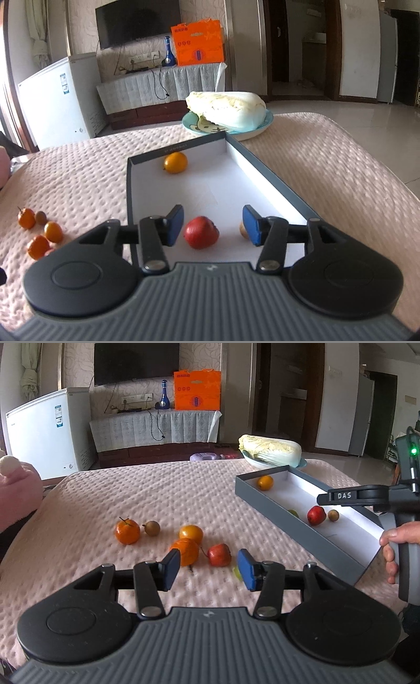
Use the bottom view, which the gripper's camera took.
[request] Give your best guess for how wide the red fruit at (219, 555) is. [cm]
[reply] 3.0 cm.
[request] distance camera the tangerine at (127, 530)
[cm]
[reply] 26.9 cm.
[request] The red fruit at (219, 555) and the yellow-orange fruit at (191, 533): distance in cm?
[reply] 5.6 cm.
